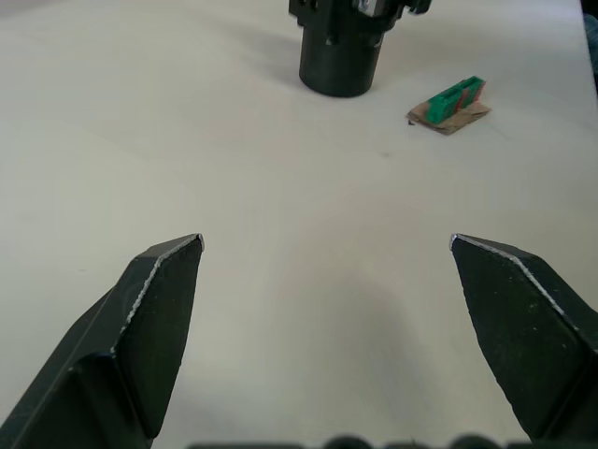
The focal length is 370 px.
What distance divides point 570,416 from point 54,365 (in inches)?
3.37

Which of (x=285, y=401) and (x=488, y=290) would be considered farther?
(x=285, y=401)

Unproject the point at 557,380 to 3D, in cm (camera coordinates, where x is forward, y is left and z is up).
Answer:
(6.3, -4.4, -2.7)

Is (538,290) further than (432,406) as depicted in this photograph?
No

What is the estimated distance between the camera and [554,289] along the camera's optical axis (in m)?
0.07

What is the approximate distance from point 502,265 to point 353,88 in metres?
0.17

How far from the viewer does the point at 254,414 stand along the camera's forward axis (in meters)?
0.10

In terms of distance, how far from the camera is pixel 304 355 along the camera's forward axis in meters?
0.12

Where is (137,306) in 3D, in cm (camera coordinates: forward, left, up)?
(6.5, 2.9, -1.5)

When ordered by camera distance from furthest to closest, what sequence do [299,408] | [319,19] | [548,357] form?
1. [319,19]
2. [299,408]
3. [548,357]

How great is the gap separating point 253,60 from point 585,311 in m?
0.23

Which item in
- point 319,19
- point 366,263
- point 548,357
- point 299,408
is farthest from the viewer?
point 319,19

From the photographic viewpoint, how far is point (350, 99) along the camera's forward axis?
22.0 centimetres

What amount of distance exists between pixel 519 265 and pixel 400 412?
60 millimetres

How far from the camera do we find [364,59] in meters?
0.21

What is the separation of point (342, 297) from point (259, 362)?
37 mm

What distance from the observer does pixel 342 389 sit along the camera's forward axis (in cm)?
11.2

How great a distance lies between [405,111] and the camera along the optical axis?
21.5cm

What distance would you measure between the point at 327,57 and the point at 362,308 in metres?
0.14

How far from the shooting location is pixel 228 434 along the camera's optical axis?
9.8 centimetres

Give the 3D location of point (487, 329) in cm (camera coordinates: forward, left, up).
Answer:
(8.2, -4.2, -2.4)

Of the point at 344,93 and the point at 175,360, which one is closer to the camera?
the point at 175,360

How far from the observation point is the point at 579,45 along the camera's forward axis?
0.30 meters
